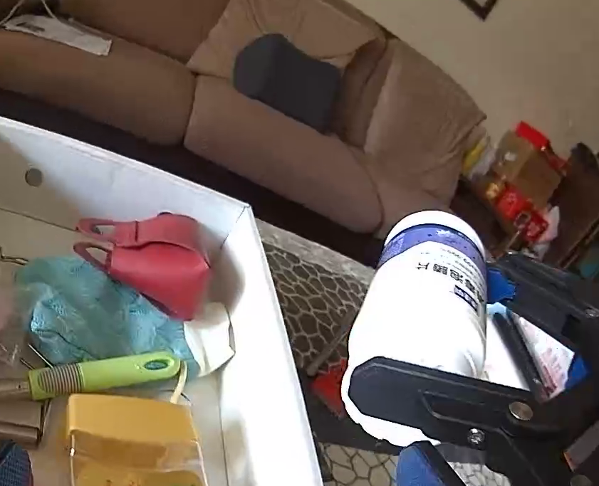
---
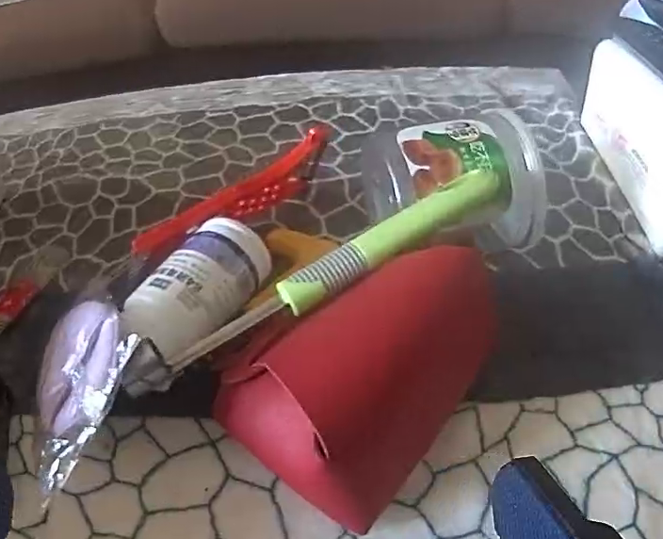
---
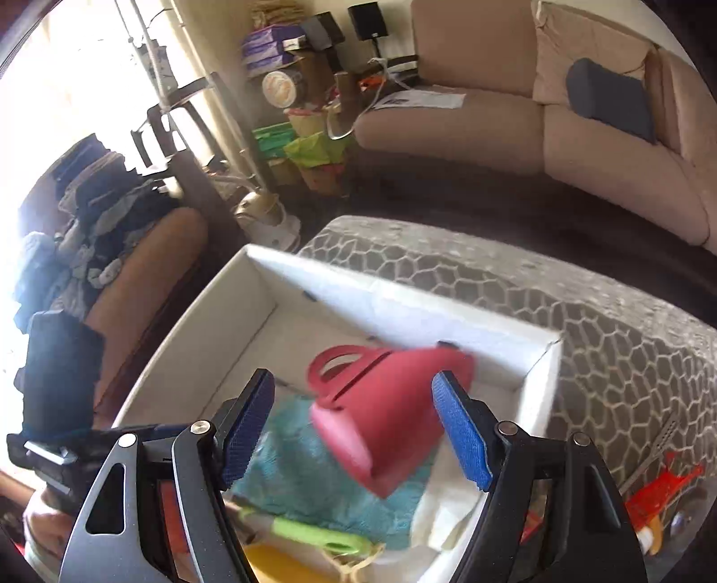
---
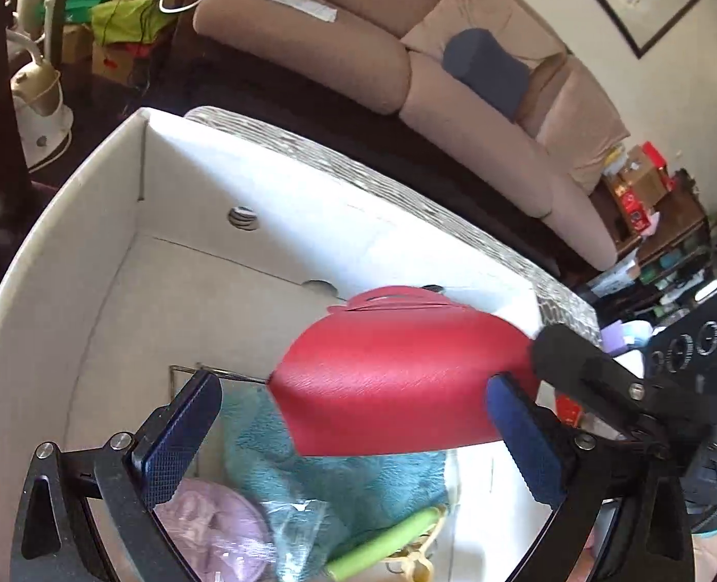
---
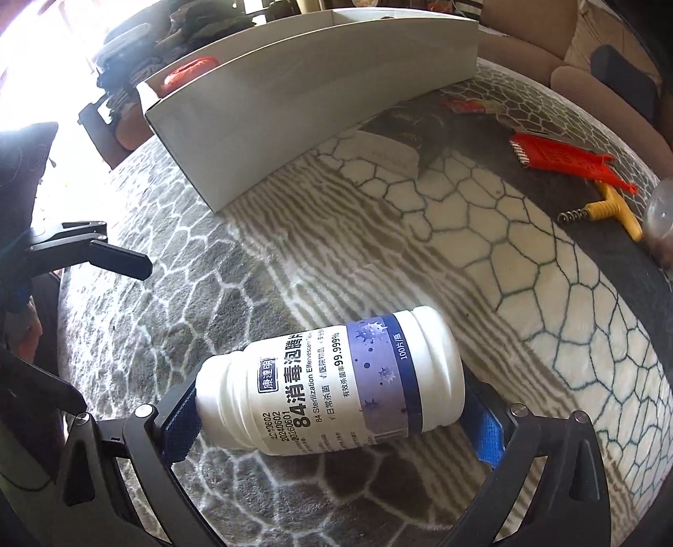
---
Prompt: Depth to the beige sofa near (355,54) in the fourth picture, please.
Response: 62.6 centimeters

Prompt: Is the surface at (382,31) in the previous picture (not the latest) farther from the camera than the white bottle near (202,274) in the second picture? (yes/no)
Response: yes

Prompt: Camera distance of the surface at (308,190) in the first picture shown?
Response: 122.4 centimeters

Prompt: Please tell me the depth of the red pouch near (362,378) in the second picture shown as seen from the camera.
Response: 20.3 centimeters

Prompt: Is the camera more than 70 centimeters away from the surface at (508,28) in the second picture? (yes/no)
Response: yes

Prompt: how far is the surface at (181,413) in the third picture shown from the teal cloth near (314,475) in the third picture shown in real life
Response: 17.8 centimeters

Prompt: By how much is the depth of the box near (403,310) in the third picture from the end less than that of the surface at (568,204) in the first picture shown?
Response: 211.5 centimeters

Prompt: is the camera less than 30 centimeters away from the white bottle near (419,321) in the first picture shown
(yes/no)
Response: yes

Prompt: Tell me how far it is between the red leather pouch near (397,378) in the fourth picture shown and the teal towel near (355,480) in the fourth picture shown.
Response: 11.2 centimeters

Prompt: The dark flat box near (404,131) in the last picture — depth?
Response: 15.3 centimeters

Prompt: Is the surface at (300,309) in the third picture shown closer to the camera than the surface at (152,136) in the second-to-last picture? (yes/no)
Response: no

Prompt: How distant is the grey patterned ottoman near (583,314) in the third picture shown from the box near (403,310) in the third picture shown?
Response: 23.3 centimeters

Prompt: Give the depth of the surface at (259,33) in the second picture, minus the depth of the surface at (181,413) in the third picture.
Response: 70.4 centimeters

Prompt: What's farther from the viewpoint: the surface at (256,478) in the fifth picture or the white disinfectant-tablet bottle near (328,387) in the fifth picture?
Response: the surface at (256,478) in the fifth picture

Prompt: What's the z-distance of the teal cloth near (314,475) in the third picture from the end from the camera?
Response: 19.9 centimeters

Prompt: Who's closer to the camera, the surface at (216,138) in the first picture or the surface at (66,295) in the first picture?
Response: the surface at (66,295) in the first picture

